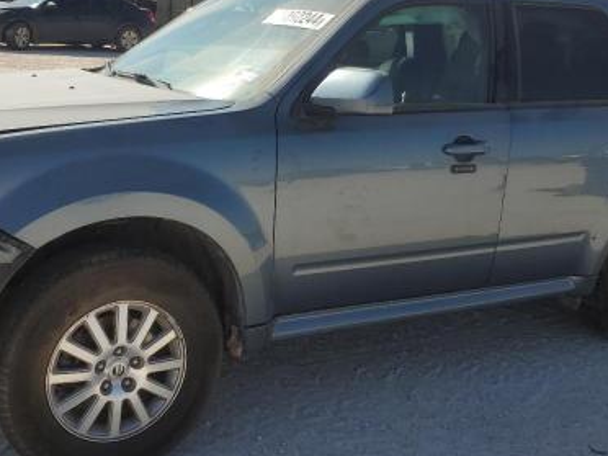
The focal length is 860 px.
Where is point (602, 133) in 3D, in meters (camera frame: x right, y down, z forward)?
(1.47, -0.47, 4.27)

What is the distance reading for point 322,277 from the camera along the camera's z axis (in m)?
3.52

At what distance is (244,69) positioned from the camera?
140 inches

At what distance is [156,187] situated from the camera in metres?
2.98

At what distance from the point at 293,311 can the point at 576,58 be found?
199 cm

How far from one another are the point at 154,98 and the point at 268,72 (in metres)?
0.47

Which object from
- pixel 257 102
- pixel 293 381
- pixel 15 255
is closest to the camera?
pixel 15 255

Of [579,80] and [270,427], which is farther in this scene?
[579,80]

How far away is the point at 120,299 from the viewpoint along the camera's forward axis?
3.01m

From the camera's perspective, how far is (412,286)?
150 inches

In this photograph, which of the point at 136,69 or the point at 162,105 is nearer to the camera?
the point at 162,105

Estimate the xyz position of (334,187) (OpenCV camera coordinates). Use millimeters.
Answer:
(119, -163, 3407)

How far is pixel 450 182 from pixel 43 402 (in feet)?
6.20

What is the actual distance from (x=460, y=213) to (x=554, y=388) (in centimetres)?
101

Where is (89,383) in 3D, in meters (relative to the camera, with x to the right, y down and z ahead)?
(-0.77, 0.55, 3.08)

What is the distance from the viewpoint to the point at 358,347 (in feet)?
14.5

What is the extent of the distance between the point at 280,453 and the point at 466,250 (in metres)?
1.24

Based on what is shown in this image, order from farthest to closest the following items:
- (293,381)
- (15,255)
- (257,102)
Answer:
(293,381)
(257,102)
(15,255)

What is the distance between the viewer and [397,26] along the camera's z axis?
375 cm

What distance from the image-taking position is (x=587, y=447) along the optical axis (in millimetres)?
3620

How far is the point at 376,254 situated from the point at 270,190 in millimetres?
622

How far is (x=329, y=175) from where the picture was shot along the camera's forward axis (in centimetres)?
338
